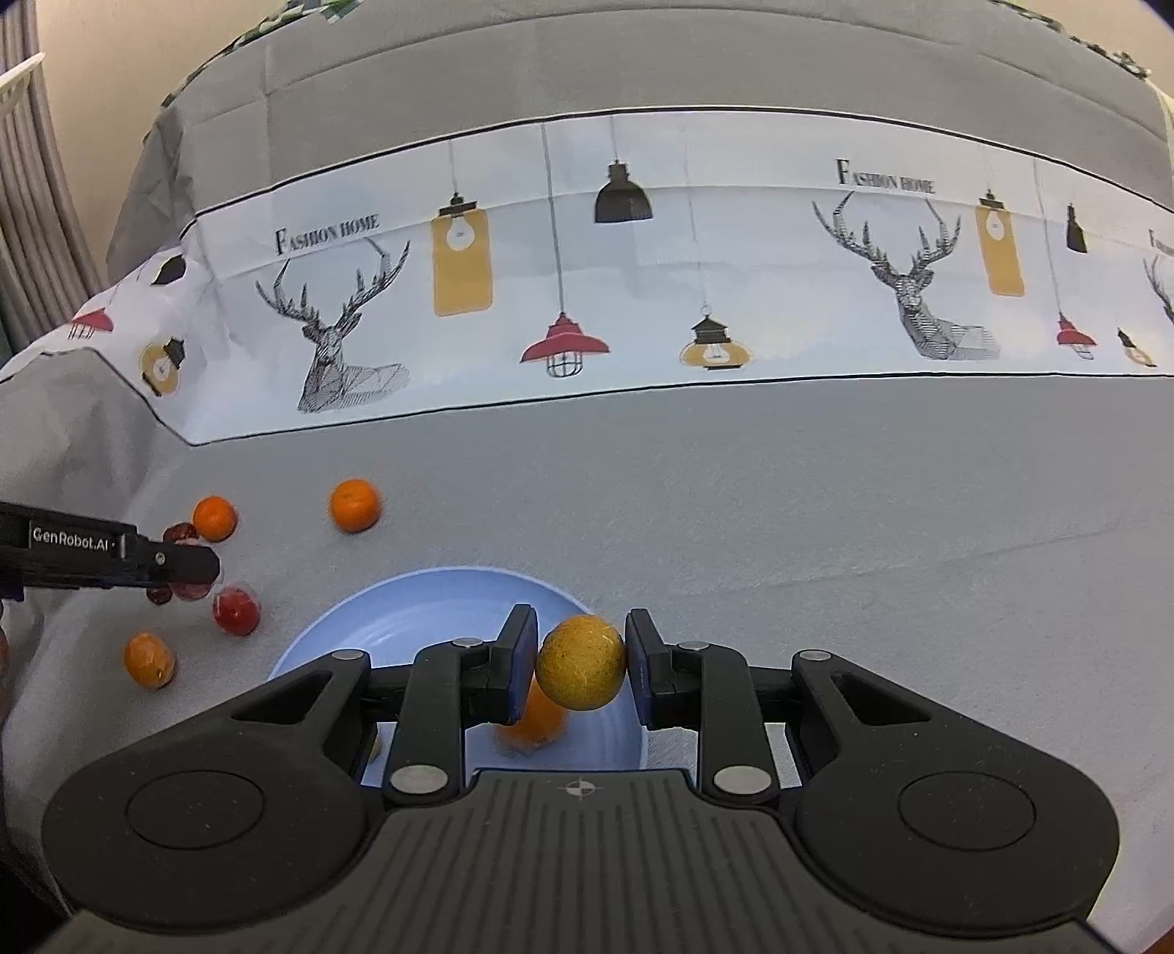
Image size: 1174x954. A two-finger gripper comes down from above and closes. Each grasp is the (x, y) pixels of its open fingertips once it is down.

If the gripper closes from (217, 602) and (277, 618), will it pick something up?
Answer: Yes

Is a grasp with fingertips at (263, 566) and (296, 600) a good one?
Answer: No

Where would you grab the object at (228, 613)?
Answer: [[216, 644], [269, 591]]

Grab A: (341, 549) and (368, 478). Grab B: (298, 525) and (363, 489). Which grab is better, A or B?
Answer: A

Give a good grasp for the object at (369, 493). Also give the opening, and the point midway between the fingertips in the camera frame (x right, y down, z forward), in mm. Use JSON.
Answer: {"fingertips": [[323, 531], [391, 492]], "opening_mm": 59, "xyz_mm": [-165, 14, 377]}

